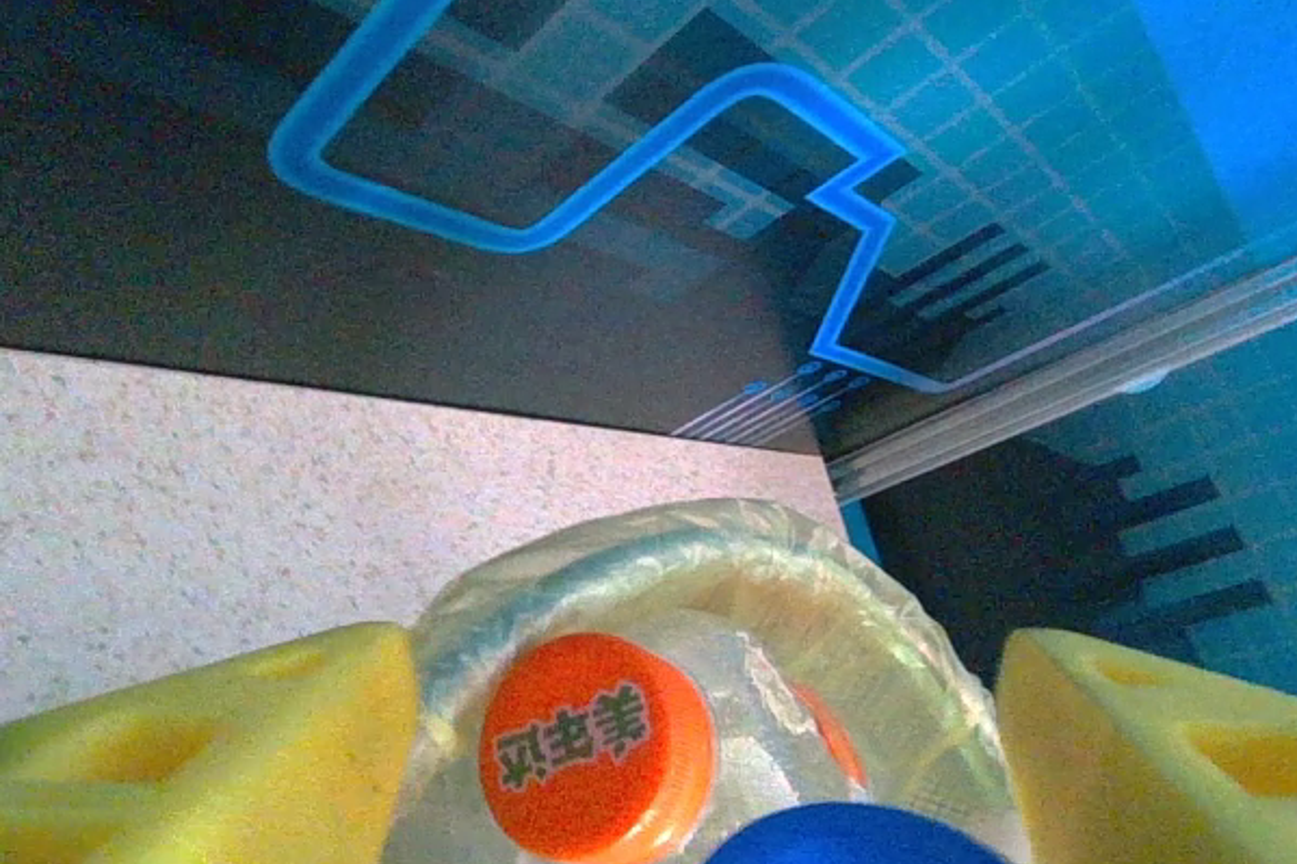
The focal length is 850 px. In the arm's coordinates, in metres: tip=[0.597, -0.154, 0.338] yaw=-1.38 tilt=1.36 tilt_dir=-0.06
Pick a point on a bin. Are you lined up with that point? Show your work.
Bin: pixel (650, 557)
Spot straight below the gripper: (463, 757)
Error right in the image ≈ 0.030 m
Error up in the image ≈ 0.043 m
Image right, in the arm's axes = (cos(yaw), sin(yaw)) = (cos(-1.38), sin(-1.38)) = (0.190, -0.982)
Image up, in the arm's axes = (-sin(yaw), cos(yaw)) = (0.982, 0.190)
Move = error right × image right + error up × image up = 0.030 × (0.190, -0.982) + 0.043 × (0.982, 0.190) = (0.048, -0.021) m
Goal = tip + move = (0.597, -0.154) + (0.048, -0.021) = (0.645, -0.175) m
Length of the move = √(0.048² + (-0.021)²) = 0.052 m
Lined up (within 0.02 m)? 0.052 ≥ 0.02, so no
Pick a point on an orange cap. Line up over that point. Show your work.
Orange cap: pixel (596, 776)
Spot straight below the gripper: (463, 757)
Error right in the image ≈ 0.012 m
Error up in the image ≈ -0.002 m
Image right, in the arm's axes = (cos(yaw), sin(yaw)) = (cos(-1.38), sin(-1.38)) = (0.190, -0.982)
Image up, in the arm's axes = (-sin(yaw), cos(yaw)) = (0.982, 0.190)
Move = error right × image right + error up × image up = 0.012 × (0.190, -0.982) + (-0.002) × (0.982, 0.190) = (0.000, -0.012) m
Goal = tip + move = (0.597, -0.154) + (0.000, -0.012) = (0.597, -0.166) m
Length of the move = √(0.000² + (-0.012)²) = 0.012 m
Lined up before moving (within 0.02 m)? 0.012 < 0.02, so yes
